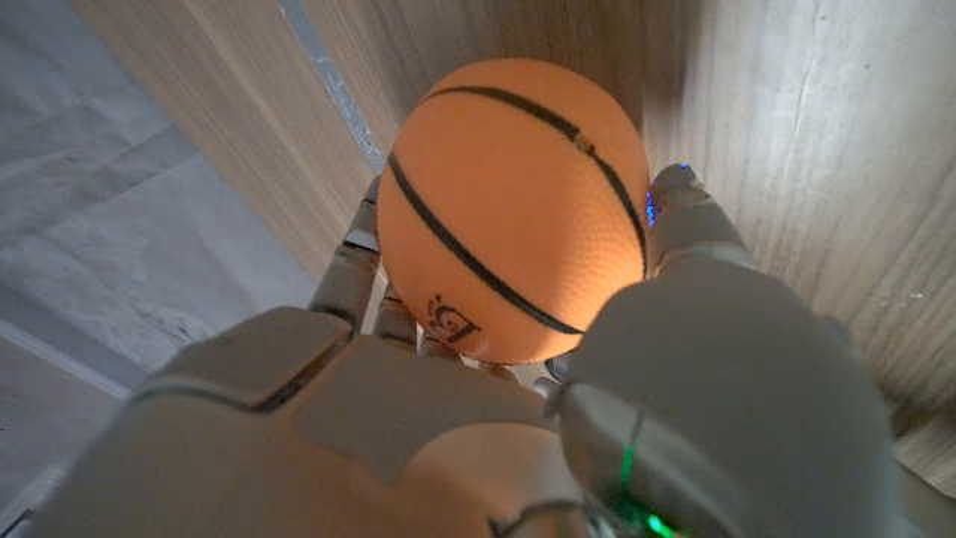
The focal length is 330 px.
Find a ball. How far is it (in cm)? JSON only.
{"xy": [516, 224], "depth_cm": 9.7}
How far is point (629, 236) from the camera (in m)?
0.102
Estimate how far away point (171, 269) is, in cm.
35.2
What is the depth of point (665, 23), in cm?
12.1
